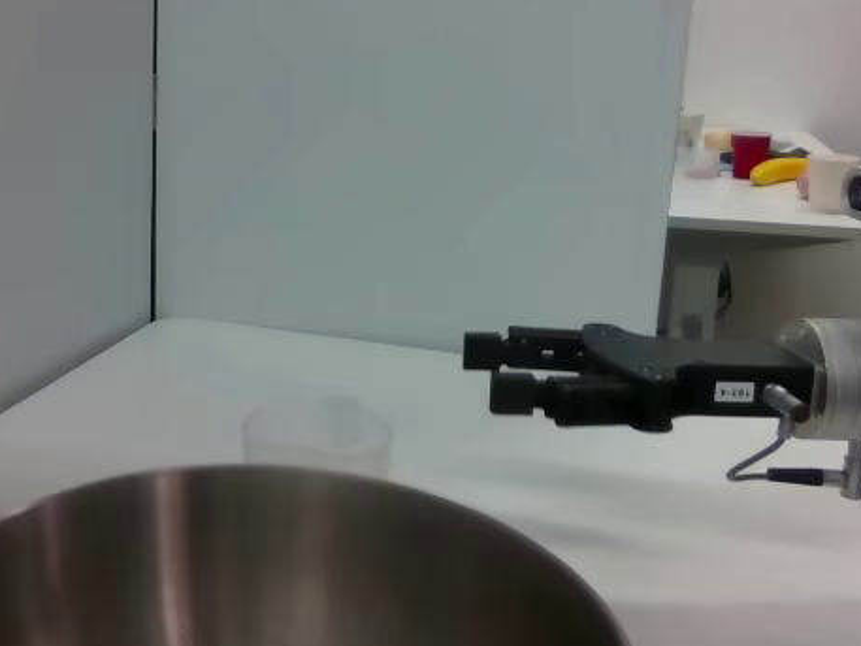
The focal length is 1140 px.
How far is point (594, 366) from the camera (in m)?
0.557
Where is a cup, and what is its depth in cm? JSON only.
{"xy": [828, 166], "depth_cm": 173.1}
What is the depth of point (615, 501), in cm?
63.5
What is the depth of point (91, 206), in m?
0.829
